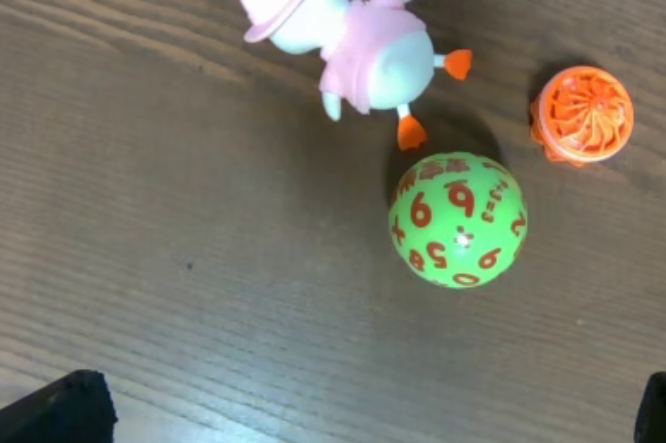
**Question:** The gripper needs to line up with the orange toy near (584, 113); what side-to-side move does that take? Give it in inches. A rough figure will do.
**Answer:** right by 5

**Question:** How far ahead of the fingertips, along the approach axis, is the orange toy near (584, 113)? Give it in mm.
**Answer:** 215

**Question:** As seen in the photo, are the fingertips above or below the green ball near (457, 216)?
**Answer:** below

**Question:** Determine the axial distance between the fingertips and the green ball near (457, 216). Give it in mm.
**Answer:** 145

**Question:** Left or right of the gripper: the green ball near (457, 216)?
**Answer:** right

